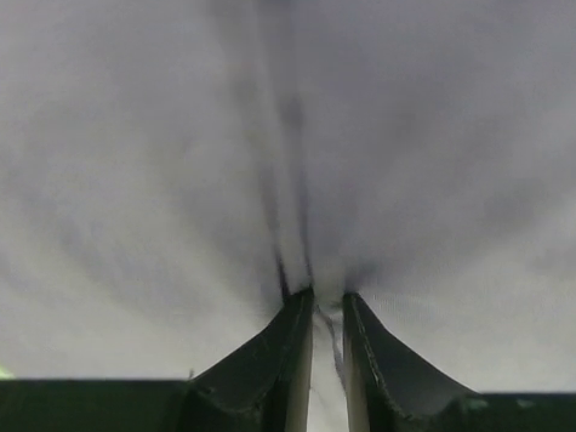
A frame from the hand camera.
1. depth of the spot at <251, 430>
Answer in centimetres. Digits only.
4.5
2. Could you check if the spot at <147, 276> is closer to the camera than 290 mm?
yes
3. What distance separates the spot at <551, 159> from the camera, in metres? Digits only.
0.113
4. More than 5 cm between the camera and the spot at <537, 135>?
yes
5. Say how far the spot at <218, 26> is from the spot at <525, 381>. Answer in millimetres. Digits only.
174
